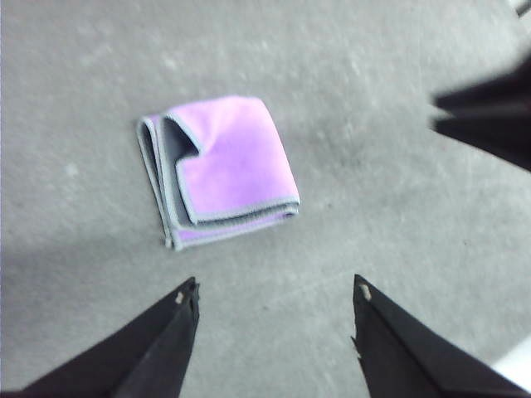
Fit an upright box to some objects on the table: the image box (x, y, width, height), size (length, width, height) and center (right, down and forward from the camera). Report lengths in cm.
- purple folded cloth: [137, 96, 163, 154]; [13.2, 12.8, 3.9]; [-3.4, -3.5, 33.8] cm

